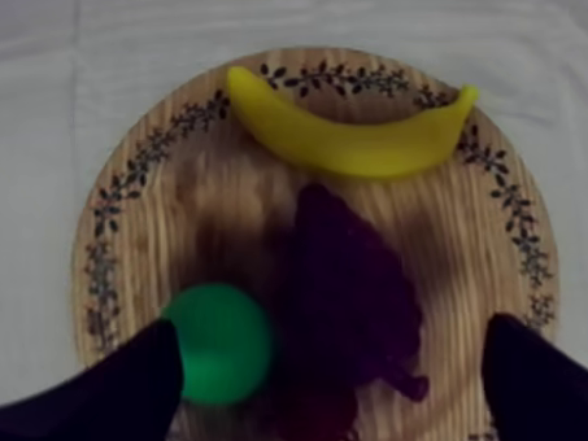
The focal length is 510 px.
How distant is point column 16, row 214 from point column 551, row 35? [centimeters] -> 38.6 cm
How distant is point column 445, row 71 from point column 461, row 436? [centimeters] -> 23.4 cm
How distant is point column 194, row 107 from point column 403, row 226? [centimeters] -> 14.5 cm
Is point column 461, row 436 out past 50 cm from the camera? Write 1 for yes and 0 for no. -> 0
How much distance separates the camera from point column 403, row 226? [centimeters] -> 29.8 cm
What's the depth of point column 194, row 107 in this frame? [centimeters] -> 29.6 cm
